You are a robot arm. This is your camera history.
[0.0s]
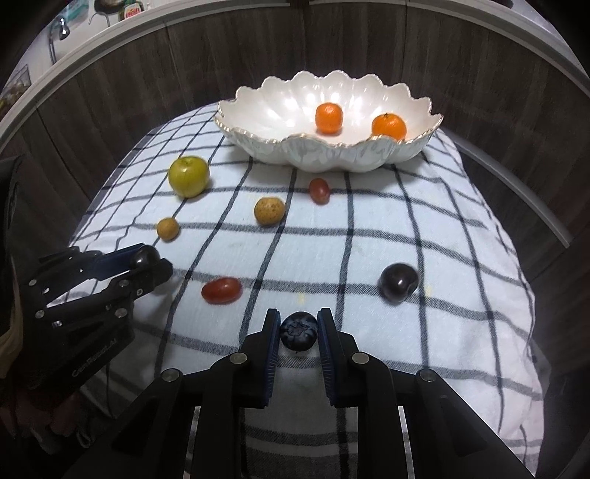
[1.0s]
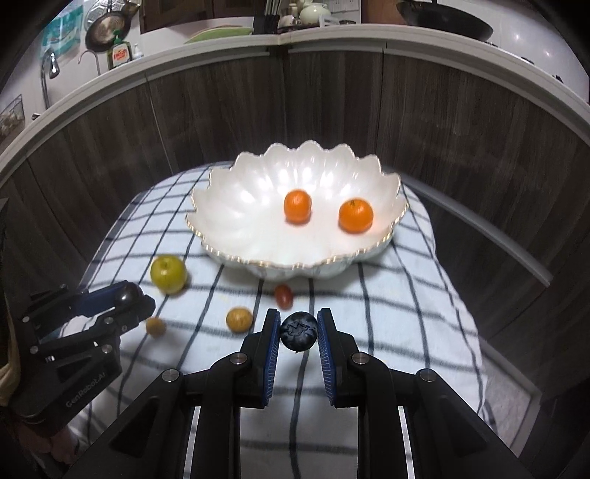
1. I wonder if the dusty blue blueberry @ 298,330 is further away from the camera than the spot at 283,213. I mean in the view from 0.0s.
No
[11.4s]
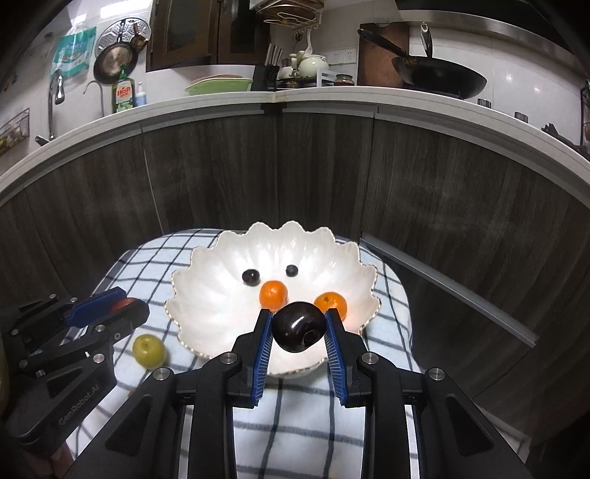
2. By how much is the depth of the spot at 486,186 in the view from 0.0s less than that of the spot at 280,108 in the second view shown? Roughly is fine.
29 cm
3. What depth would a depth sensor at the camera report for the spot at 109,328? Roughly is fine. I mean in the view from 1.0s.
9 cm
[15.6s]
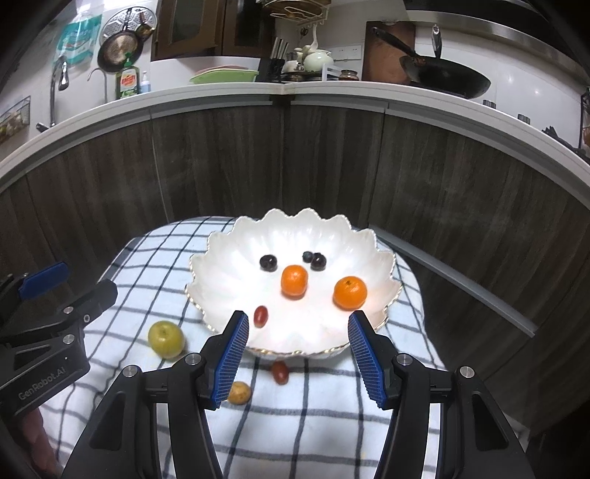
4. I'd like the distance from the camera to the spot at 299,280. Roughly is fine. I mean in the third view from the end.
26 cm
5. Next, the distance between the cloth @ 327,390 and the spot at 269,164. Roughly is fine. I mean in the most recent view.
73 cm
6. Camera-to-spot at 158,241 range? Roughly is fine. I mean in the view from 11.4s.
48 cm
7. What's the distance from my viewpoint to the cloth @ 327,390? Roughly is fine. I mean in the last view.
22 cm
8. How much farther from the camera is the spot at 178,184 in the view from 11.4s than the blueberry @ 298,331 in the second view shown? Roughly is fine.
47 cm
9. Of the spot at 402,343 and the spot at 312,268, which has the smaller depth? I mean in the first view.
The spot at 402,343
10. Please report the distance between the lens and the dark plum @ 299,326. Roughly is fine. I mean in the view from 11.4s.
11 cm
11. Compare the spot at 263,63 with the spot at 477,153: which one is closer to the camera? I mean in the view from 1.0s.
The spot at 477,153
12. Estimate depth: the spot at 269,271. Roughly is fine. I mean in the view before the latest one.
39 cm
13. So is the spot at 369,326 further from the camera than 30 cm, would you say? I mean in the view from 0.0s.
No
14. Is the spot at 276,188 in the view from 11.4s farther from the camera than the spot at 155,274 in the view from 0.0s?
Yes
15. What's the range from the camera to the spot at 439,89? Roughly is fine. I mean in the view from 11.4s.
43 cm
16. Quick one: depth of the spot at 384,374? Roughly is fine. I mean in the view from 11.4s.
7 cm
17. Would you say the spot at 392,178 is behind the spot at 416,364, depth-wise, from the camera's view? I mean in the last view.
Yes
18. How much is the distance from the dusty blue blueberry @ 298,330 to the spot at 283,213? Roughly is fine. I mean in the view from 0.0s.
11 cm
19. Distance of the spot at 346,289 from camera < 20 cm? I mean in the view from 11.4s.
No
